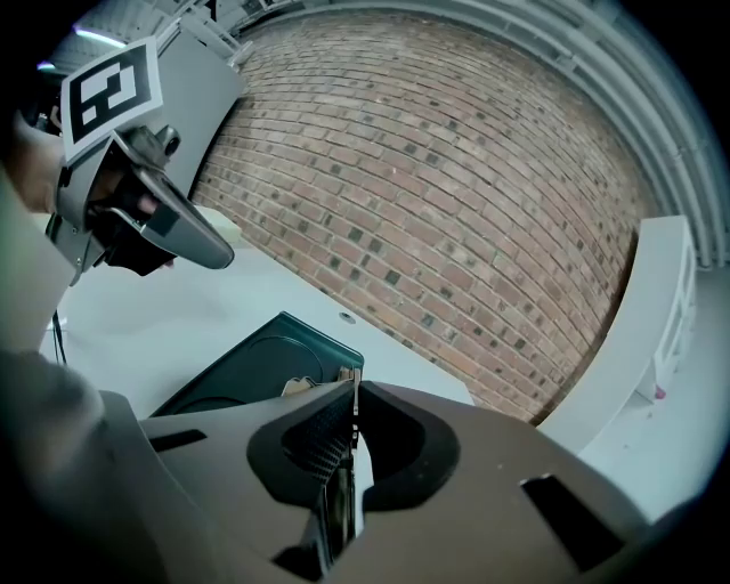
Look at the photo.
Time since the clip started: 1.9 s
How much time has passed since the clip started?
1.9 seconds have passed since the clip started.

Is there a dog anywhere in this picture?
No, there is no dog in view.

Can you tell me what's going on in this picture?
A wide-angle view shows a gripper over a white table with a dark green tray-like object, another gripper device with a black-and-white square marker at the left, and a curved-looking brick wall behind.

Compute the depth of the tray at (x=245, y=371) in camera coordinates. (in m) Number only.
0.131

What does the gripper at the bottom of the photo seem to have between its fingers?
A thin, shiny object

